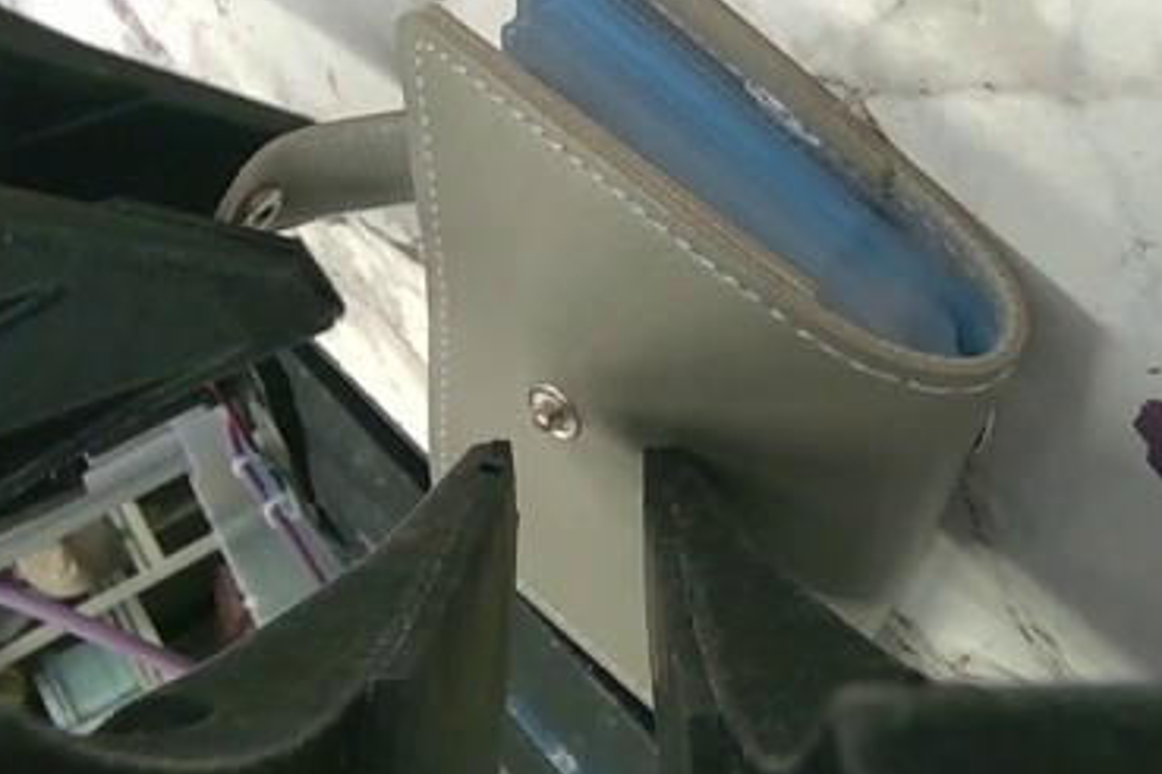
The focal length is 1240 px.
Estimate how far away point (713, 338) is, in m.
0.125
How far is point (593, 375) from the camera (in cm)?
14.9
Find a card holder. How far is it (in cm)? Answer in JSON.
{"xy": [675, 253], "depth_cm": 12.2}
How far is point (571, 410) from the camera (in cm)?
15.7
